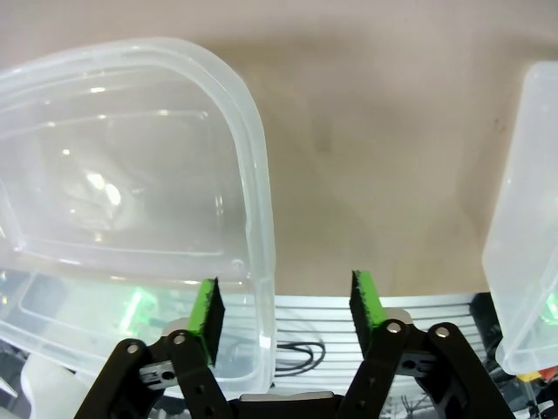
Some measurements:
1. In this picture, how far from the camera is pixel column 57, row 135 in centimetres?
20.3 cm
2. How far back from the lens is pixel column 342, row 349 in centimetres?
52.9 cm
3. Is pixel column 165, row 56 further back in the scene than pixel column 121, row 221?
Nope
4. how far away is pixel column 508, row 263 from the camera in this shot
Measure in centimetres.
17.1 cm
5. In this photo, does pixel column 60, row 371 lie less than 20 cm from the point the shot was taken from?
Nope
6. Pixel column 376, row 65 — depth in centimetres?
16.4 cm
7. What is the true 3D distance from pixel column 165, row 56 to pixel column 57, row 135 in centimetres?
11.7 cm
